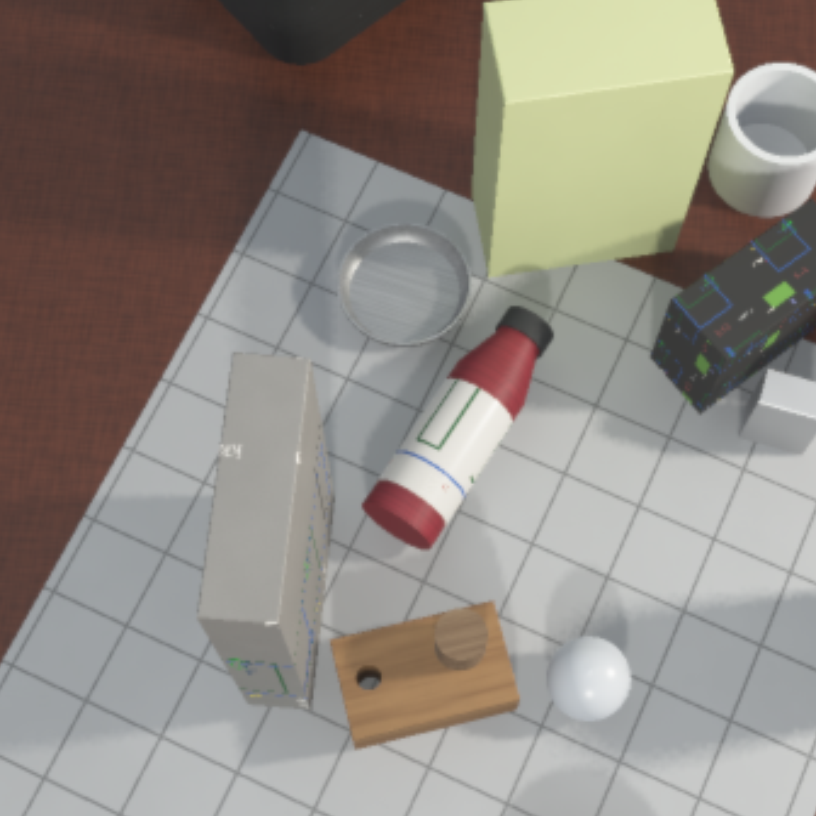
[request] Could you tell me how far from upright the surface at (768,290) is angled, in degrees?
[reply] about 90°
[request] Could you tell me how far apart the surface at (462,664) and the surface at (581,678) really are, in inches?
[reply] about 2.3 in
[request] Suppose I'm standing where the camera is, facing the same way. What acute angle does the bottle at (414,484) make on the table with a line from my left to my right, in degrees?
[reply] about 58°
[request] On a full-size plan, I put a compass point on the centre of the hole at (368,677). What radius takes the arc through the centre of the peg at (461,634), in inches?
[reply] about 1.9 in
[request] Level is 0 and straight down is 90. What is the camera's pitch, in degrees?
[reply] about 69°
